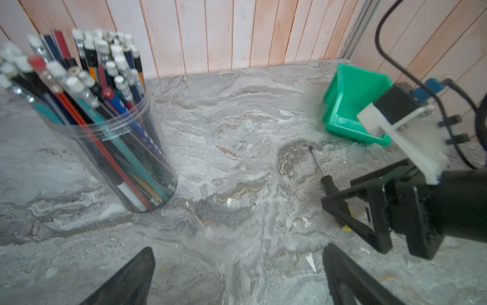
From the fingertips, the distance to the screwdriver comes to 243 mm.
